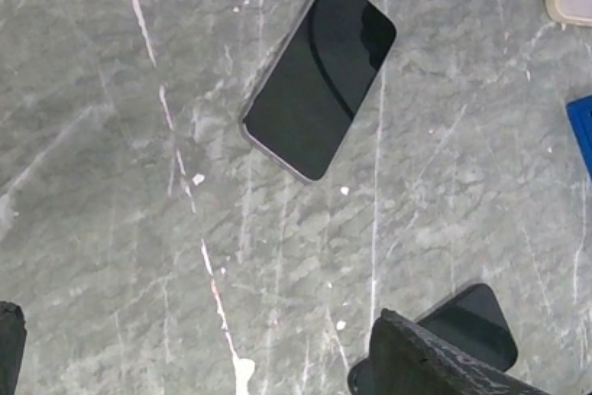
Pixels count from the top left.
Question: width check, the phone near (309, 99) vs 0.038 m: is it wider
Answer in JSON.
Answer: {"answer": true}

Question: In this picture, how far from the camera is the phone near (309, 99) (m)? Answer in JSON.
Answer: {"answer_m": 0.434}

